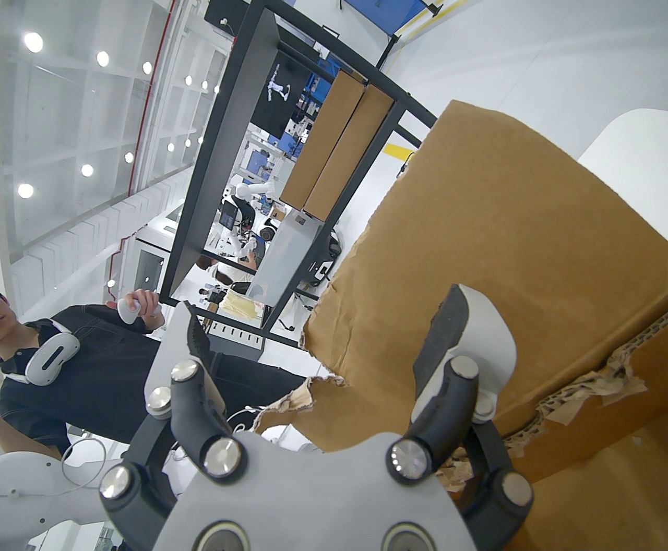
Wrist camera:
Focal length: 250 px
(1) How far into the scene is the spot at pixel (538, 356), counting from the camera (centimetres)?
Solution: 11.8 cm
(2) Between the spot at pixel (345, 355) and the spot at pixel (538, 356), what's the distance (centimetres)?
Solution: 10.2 cm
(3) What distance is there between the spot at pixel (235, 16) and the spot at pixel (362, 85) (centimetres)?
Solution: 366.4 cm
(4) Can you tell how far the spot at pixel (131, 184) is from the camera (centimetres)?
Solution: 421.7 cm
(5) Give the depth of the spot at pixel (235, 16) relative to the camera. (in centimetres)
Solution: 273.4 cm
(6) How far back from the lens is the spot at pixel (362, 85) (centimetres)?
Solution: 49.7 cm
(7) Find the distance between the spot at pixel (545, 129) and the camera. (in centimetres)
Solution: 98.4 cm
